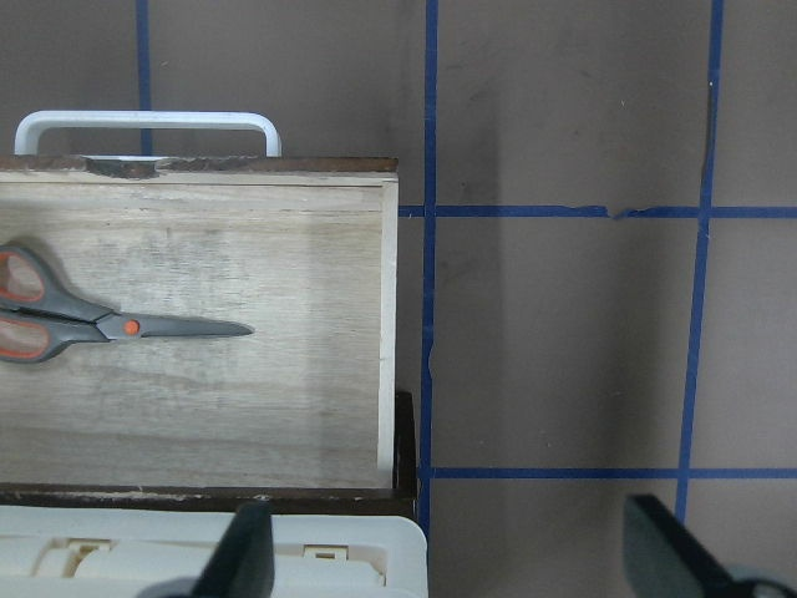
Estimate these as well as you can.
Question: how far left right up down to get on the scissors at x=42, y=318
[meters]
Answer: Left: 0.256 m; up: 0.024 m.

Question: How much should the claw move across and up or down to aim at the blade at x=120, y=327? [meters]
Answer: Left: 0.205 m; up: 0.018 m.

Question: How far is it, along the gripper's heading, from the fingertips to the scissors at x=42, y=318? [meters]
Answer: About 0.234 m.

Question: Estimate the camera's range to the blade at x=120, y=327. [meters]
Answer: About 0.394 m.

